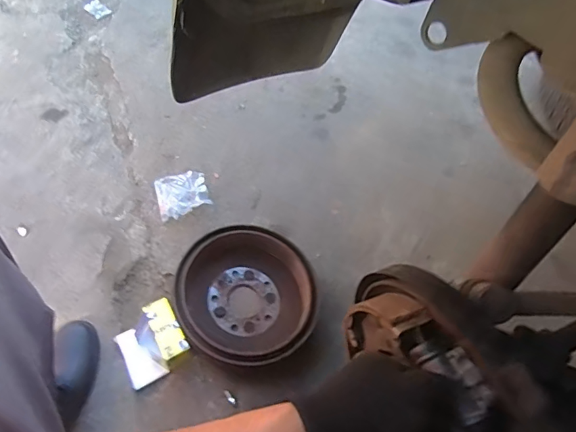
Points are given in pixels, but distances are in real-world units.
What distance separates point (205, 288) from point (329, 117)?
60.8cm

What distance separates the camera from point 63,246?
0.915 m

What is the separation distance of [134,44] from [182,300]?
2.688 ft

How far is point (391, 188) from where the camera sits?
112.5cm

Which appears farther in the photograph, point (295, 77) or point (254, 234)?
point (295, 77)

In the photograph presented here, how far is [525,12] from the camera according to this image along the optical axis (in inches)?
19.33

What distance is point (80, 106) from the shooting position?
111.4 cm

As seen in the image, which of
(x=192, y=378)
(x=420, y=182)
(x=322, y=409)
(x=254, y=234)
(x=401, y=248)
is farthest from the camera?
(x=420, y=182)

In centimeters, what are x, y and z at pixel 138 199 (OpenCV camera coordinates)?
(-34.7, -3.7, 100.1)

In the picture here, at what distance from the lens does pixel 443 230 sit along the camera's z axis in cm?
110.3

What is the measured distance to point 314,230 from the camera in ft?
3.394

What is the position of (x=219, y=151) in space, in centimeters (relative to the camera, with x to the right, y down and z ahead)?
(-17.5, -16.4, 110.5)

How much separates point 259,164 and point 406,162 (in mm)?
370

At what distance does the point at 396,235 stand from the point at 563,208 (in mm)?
596

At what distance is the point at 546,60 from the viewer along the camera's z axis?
499mm

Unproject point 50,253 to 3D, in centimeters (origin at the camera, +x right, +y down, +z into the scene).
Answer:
(-50.3, 8.0, 90.1)

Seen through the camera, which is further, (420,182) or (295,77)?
(295,77)

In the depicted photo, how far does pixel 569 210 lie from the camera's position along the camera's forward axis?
47.0cm

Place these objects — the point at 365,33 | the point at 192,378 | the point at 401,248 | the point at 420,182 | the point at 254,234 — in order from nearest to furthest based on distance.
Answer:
the point at 192,378, the point at 254,234, the point at 401,248, the point at 420,182, the point at 365,33

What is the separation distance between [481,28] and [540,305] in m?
0.313

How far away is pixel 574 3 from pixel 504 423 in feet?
1.243

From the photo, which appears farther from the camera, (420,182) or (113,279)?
(420,182)

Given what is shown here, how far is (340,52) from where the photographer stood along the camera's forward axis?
140.5cm
